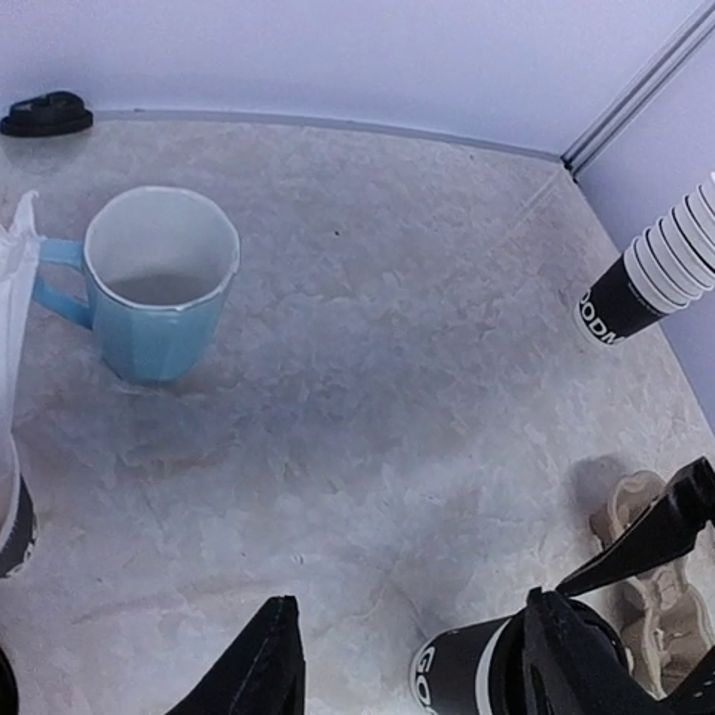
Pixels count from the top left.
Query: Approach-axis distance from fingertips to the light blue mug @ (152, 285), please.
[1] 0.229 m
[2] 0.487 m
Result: 1
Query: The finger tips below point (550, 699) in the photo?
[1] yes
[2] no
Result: 2
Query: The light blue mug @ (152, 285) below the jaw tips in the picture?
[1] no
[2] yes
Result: 1
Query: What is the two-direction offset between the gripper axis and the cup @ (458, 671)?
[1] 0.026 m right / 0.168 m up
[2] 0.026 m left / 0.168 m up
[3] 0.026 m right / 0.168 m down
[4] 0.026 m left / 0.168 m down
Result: 3
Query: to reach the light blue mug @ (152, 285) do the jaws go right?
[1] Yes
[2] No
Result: 2
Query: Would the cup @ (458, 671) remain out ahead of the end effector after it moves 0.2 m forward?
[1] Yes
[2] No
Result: 2
